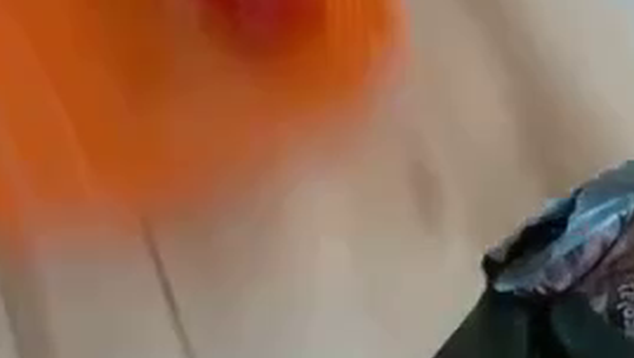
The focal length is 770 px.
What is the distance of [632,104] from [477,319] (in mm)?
171

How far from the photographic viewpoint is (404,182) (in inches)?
9.46

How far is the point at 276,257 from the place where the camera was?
23.8cm

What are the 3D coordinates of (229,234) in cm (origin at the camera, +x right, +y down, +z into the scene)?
(-2.5, 1.7, 24.3)

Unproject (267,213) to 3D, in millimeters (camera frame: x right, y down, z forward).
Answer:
(-14, 11, 243)

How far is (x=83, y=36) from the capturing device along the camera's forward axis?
271mm

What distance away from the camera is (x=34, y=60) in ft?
0.884

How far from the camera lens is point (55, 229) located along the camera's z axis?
253mm

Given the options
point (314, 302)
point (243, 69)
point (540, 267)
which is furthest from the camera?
point (243, 69)

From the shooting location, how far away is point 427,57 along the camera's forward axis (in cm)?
25.3

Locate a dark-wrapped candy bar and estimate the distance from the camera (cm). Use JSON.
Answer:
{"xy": [595, 236], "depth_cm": 10.6}

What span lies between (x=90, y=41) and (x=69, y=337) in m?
0.096

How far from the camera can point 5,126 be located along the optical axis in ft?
0.763

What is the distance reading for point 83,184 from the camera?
0.827 feet

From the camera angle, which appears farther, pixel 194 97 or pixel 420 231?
pixel 194 97

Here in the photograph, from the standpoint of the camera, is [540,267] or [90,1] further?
[90,1]

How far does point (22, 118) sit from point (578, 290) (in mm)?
186

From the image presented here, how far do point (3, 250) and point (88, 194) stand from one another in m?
0.030
